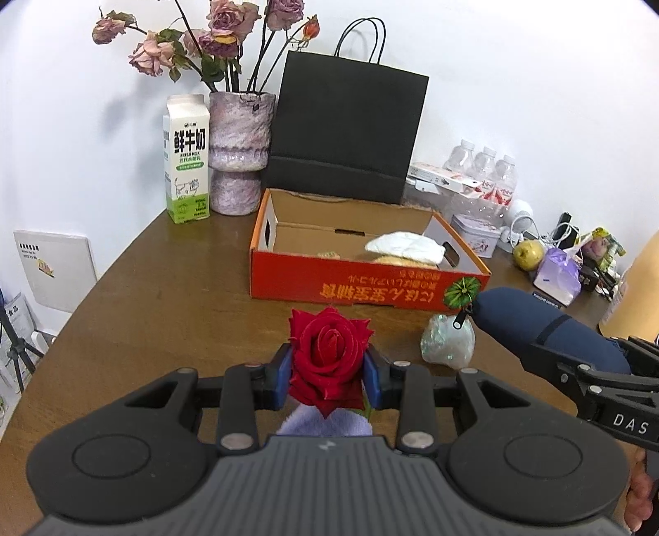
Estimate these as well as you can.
point (x=334, y=361) / the orange box located at (x=354, y=284) distance	24.5 centimetres
point (x=483, y=39) / point (x=488, y=397) distance	73.5 centimetres
point (x=565, y=348) / point (x=150, y=372) distance	34.9 centimetres
point (x=129, y=193) / point (x=122, y=379) distance	58.8 centimetres
larger camera distance point (x=129, y=193) or the orange box located at (x=354, y=284)	point (x=129, y=193)
